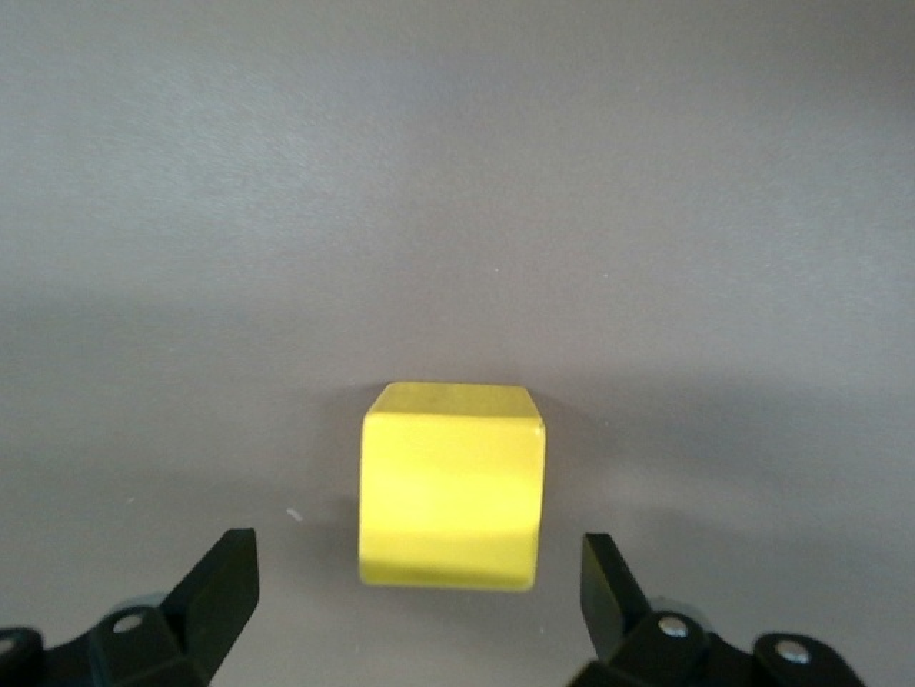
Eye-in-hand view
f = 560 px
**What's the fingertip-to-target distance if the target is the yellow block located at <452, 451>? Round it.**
Estimated at 0.04 m.

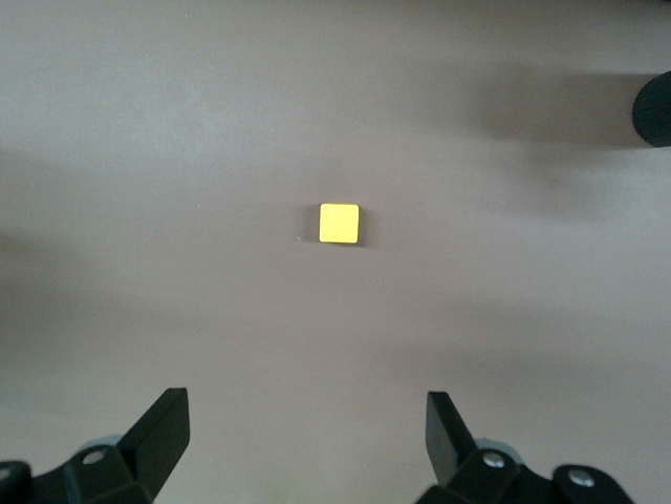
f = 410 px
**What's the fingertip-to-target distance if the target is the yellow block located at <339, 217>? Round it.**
Estimated at 0.38 m.

